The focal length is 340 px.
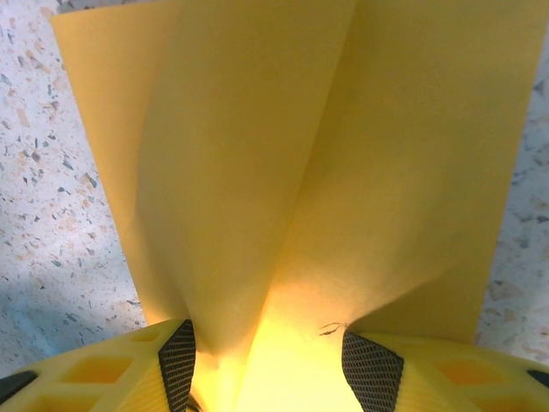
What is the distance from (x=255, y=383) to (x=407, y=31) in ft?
0.339

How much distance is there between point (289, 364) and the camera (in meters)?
0.098

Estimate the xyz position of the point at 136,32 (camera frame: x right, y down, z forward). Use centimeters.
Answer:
(-2.9, -3.6, 7.1)

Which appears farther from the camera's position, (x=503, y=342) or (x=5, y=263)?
(x=5, y=263)

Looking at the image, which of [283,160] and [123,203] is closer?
[283,160]

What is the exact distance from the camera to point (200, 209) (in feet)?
0.272

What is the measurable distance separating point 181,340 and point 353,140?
2.43 inches

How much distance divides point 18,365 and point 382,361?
0.188m

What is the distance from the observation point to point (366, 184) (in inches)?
2.65

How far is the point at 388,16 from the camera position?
0.054 m

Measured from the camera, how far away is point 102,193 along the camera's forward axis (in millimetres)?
96

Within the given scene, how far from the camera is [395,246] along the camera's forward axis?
0.232ft

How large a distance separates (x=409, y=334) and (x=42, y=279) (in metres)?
0.130

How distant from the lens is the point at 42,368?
0.209ft

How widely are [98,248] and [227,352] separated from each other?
52 millimetres

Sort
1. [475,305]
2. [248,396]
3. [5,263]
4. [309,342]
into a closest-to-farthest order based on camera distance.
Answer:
[475,305]
[309,342]
[248,396]
[5,263]

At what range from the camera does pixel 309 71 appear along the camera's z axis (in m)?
0.061

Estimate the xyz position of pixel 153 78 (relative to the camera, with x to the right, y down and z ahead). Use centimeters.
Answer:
(-2.6, -2.8, 7.3)

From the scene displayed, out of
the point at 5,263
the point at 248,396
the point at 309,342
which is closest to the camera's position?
the point at 309,342

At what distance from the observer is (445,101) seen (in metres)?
0.057

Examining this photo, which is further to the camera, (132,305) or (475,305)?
(132,305)

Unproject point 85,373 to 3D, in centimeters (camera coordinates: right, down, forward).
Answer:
(-3.8, 3.4, 6.8)
